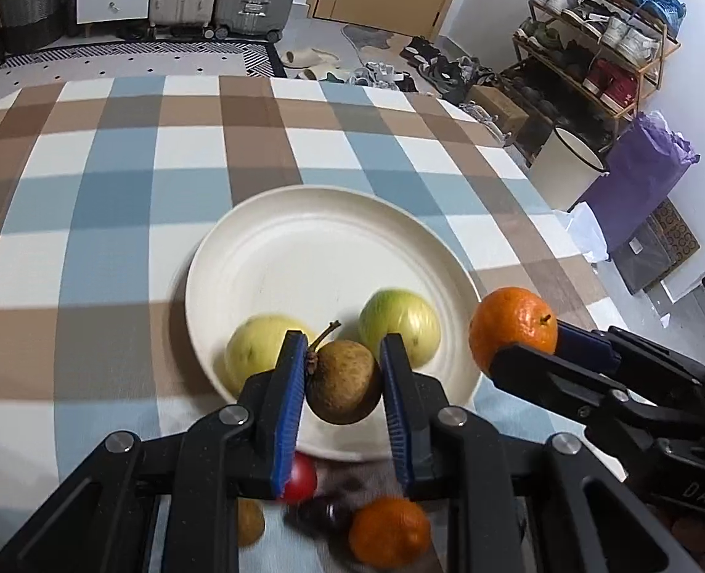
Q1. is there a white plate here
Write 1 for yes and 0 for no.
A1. 1

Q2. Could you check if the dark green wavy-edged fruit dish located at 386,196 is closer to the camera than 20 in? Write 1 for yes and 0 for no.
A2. not visible

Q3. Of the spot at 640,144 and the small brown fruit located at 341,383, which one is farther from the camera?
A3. the spot at 640,144

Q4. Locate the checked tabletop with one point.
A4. 45,240

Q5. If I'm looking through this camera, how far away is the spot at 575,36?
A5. 59.7 in

